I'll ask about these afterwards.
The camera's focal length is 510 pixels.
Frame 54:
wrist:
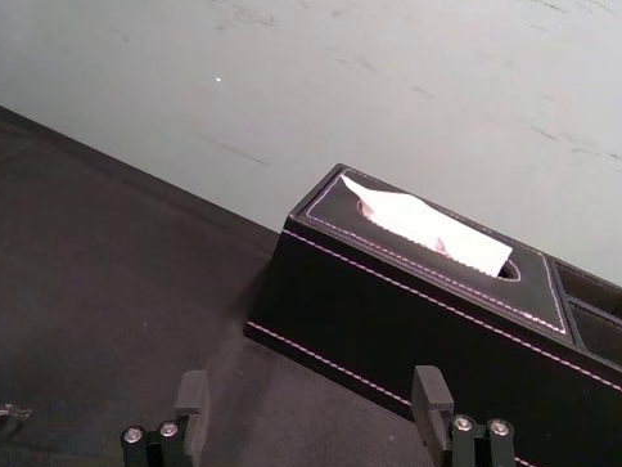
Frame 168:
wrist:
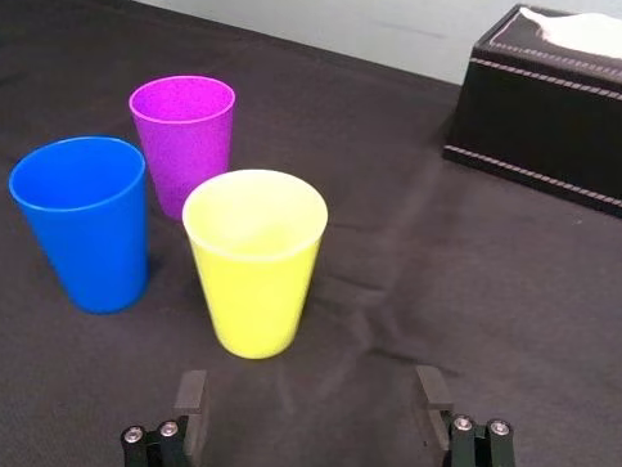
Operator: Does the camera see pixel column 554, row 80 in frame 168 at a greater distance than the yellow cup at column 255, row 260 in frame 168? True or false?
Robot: true
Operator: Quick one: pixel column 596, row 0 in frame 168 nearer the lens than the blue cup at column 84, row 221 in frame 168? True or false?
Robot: false
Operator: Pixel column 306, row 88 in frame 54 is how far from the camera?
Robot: 67.8 centimeters
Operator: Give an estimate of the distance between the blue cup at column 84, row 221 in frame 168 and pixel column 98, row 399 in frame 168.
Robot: 8.7 centimeters
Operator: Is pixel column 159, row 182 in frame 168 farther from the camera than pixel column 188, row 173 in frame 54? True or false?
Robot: false
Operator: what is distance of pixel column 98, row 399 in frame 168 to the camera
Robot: 23.9 centimeters
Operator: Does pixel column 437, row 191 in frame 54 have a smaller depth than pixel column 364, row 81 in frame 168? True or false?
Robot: false
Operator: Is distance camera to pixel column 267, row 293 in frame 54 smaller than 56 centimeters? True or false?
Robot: true
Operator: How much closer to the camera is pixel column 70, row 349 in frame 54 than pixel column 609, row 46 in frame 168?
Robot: 9.2 centimeters
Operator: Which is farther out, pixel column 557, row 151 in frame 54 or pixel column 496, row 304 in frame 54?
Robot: pixel column 557, row 151 in frame 54
